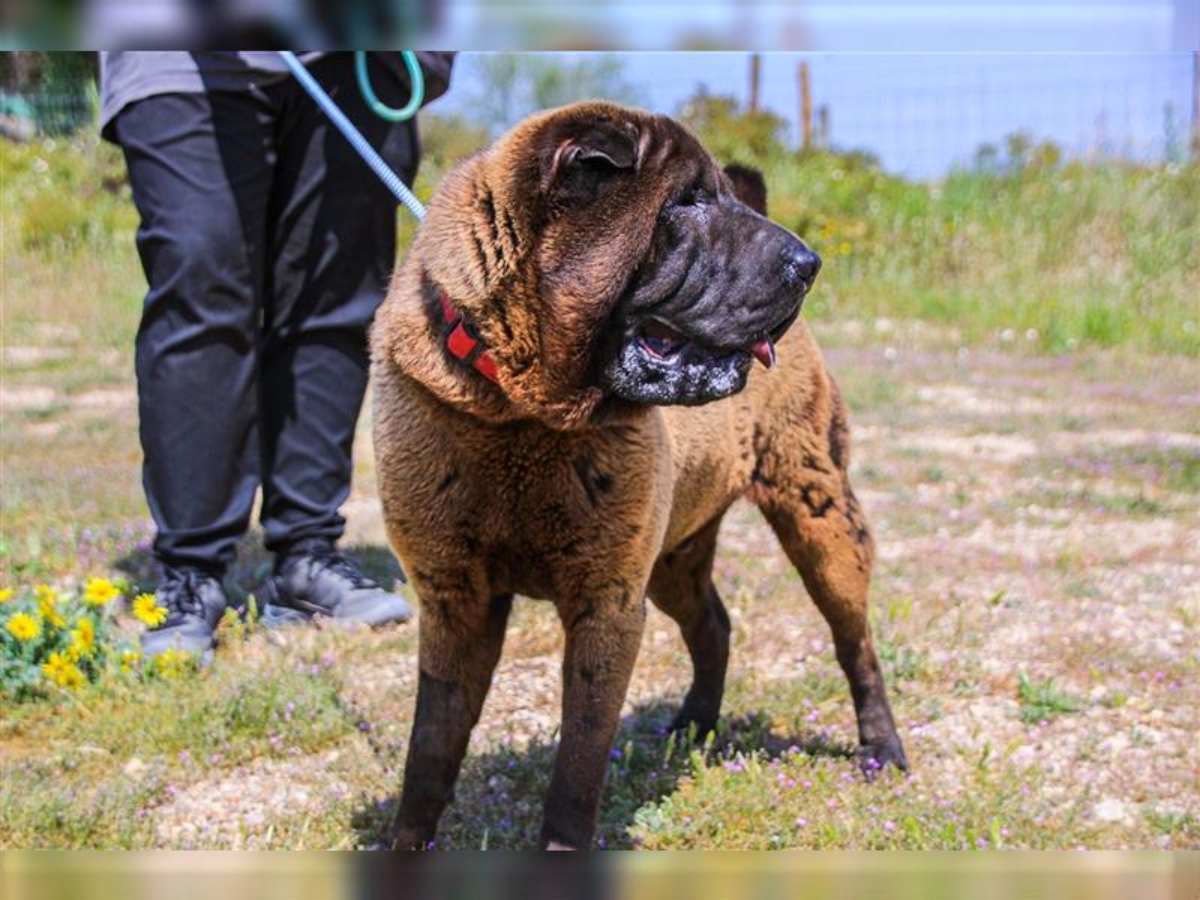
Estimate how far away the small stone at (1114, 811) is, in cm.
298.8
